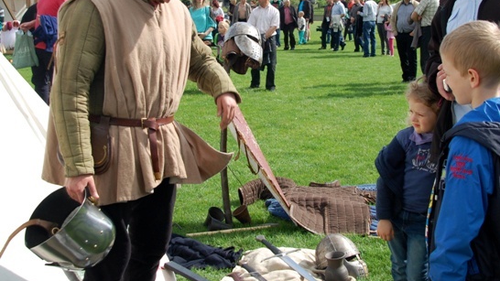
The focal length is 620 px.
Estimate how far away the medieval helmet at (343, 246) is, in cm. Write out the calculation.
Opposite edges: (315, 264), (366, 264)
Physical size: about 32.5 cm
Size in pixels = 366 - 315 = 51 px
Depth = focal length * physical size / size in pixels = 620 * 32.5 / 51 = 395.1 cm
